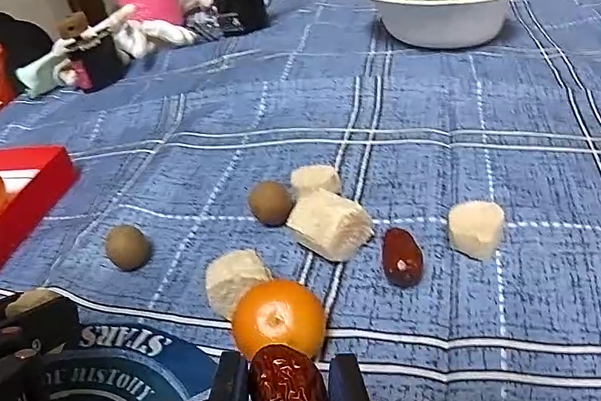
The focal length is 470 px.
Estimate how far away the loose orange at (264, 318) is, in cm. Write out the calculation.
Real size: about 3.2 cm
Edges: (229, 318), (327, 320)
Size in the image = sqrt((327 - 229)^2 + (320 - 318)^2) = 98 px
Depth = focal length * real size / size in the image = 470 * 3.2 / 98 = 15.3 cm
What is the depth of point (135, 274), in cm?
21.2
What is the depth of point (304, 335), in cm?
14.6
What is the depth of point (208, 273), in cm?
17.6
